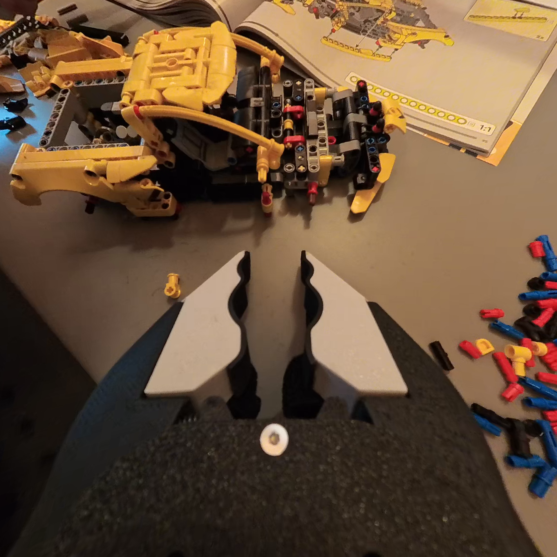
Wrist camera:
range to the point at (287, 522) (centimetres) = 3.9
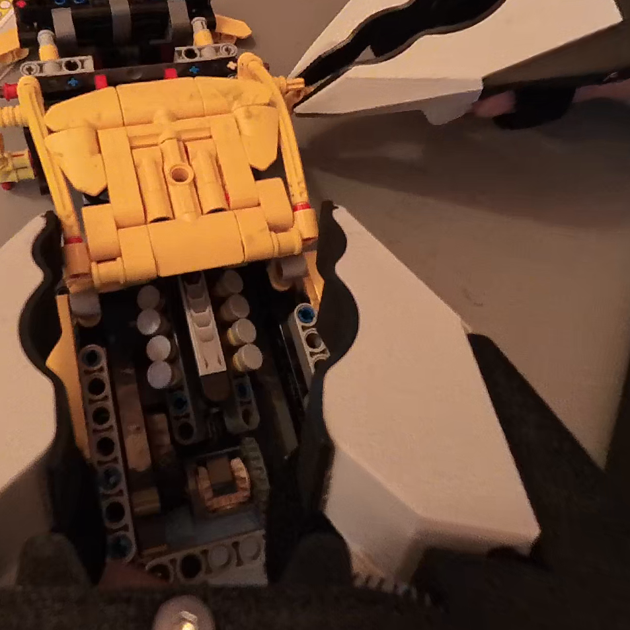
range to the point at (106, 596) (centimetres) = 5.2
